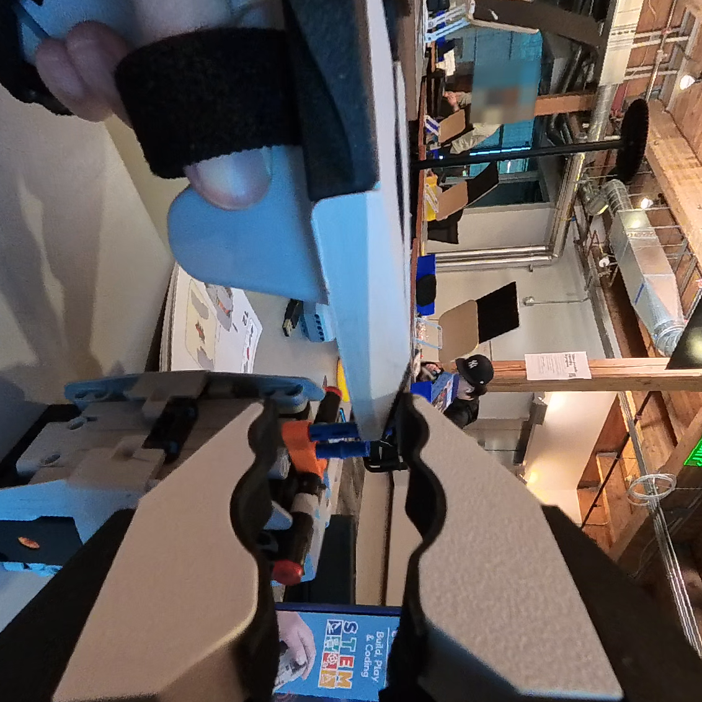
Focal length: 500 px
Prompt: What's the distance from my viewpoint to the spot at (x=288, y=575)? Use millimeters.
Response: I'd estimate 119 mm.

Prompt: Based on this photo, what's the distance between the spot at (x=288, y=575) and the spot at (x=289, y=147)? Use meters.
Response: Somewhere around 0.101 m.

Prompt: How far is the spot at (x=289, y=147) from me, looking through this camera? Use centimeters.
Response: 12.2 cm, roughly.

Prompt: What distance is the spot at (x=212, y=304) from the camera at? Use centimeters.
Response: Close to 33.9 cm.

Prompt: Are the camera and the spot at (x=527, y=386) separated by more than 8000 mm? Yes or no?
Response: No.

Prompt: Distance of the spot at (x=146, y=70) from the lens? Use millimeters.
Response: 110 mm from the camera.

